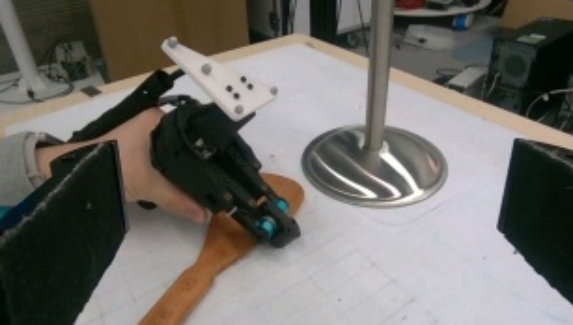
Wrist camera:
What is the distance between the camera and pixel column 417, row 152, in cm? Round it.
about 43 centimetres
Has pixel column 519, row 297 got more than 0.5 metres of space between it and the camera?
no
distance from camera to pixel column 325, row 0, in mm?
about 1511 millimetres
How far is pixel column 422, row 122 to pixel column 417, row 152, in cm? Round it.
about 8 centimetres
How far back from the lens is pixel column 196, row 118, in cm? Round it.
about 29 centimetres
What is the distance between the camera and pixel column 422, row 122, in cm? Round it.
about 50 centimetres
